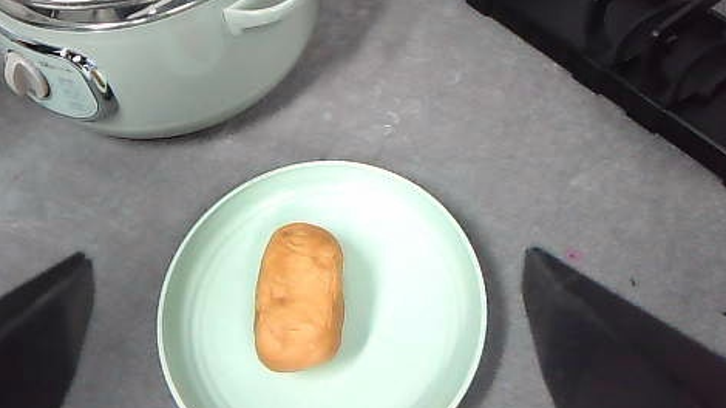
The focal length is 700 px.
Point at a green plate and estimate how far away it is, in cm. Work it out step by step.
Pixel: (419, 357)
Endpoints: (158, 319), (487, 319)
Size in the image = 487 − 158 = 329 px
Physical size ≈ 19.9 cm
Depth = focal length × physical size / size in the image = 700 × 19.9 / 329 = 42.3 cm
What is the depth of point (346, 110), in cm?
54.9
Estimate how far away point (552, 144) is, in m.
0.503
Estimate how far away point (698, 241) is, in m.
0.444
